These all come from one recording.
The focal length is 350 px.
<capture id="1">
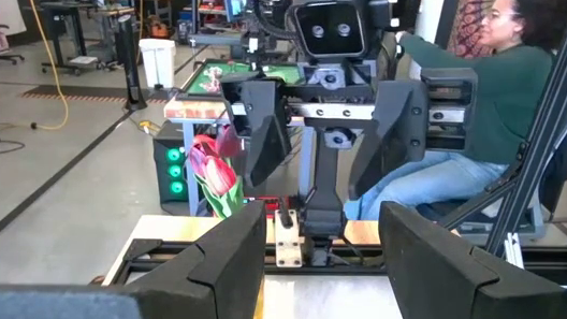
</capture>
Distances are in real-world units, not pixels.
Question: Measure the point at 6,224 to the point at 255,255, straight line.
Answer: 266.4cm

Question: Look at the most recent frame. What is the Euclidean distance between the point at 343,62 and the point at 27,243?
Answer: 235.9cm

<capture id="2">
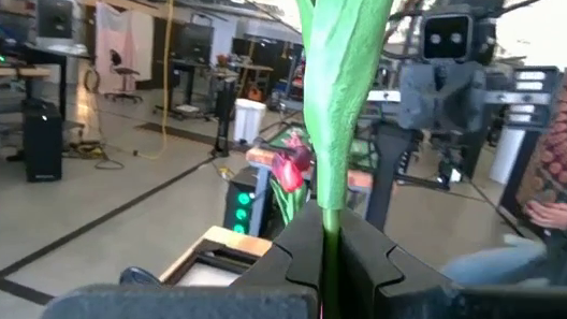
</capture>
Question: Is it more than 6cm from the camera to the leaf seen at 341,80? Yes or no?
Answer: yes

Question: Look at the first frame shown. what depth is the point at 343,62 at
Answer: 24.1cm

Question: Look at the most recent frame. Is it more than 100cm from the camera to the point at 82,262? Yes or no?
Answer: yes

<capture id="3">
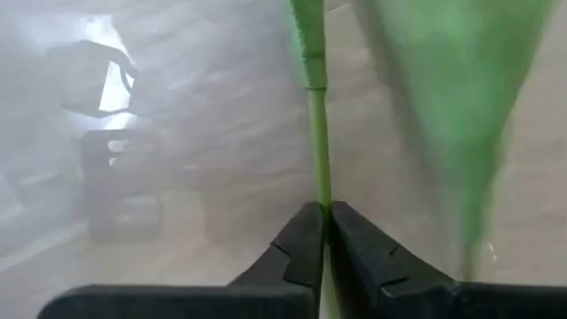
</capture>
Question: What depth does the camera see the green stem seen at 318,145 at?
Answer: 9.7cm

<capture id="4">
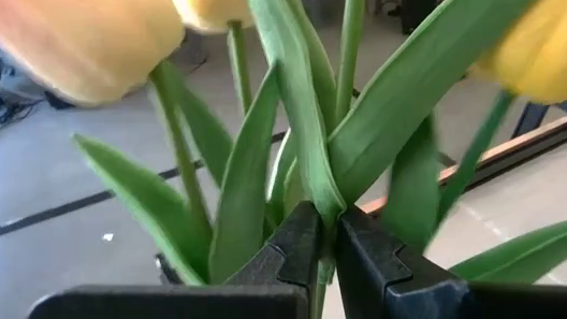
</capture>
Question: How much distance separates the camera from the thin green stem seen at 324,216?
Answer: 9.6cm

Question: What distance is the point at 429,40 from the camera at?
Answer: 8.3cm

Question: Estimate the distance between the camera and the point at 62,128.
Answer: 226.8cm

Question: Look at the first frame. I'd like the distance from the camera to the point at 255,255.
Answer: 8.9cm

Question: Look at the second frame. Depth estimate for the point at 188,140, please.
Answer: 476.2cm

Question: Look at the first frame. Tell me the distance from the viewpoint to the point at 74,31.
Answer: 501.8cm

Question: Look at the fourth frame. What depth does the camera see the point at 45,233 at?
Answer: 157.7cm

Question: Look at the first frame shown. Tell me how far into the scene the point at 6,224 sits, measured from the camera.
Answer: 213.8cm

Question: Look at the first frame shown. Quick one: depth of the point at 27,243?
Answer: 199.3cm

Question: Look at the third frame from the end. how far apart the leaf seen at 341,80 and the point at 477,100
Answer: 26.7cm

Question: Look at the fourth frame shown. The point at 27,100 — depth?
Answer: 254.9cm

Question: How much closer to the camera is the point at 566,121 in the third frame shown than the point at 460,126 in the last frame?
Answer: 188.8cm

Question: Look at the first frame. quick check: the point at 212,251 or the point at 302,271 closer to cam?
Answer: the point at 212,251

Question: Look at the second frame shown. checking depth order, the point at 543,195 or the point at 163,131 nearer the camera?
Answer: the point at 543,195

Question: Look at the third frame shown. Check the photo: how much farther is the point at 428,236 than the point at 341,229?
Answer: 2.3cm

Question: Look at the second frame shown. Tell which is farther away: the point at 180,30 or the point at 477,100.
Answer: the point at 180,30

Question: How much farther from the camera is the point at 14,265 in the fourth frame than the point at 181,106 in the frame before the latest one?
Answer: 135.8cm

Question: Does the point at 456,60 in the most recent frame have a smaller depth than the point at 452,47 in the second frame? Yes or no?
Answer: yes

